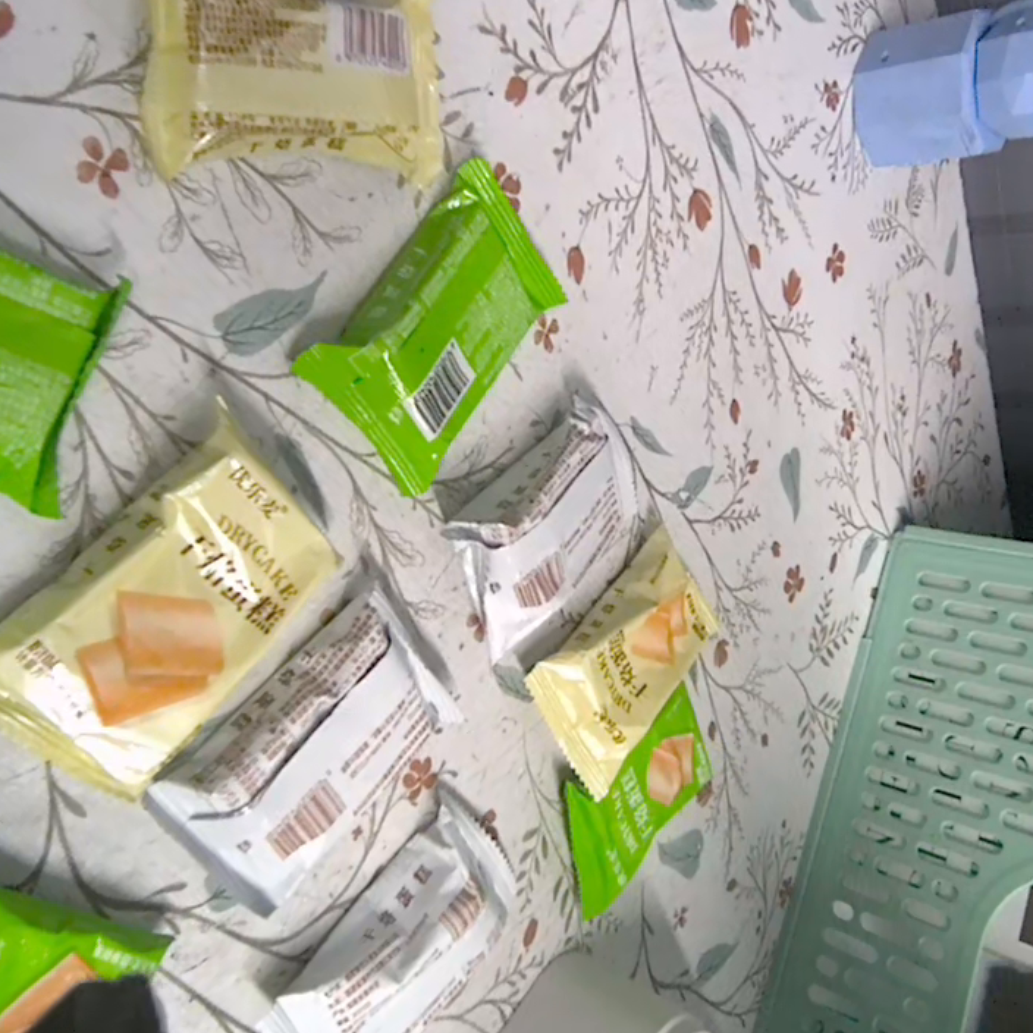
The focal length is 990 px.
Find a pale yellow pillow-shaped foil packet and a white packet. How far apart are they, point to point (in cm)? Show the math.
Pale yellow pillow-shaped foil packet: at (140, 640), depth: about 22.6 cm
White packet: at (424, 922), depth: about 29.4 cm
Gap across the image: about 10.6 cm
Depth gap = 29.4 - 22.6 = 6.8 cm
Distance = sqrt(gap across the image^2 + depth gap^2) = sqrt(10.6^2 + 6.8^2) = 12.6 cm
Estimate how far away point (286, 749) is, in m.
0.258
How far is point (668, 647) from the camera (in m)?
0.368
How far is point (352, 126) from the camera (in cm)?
25.4
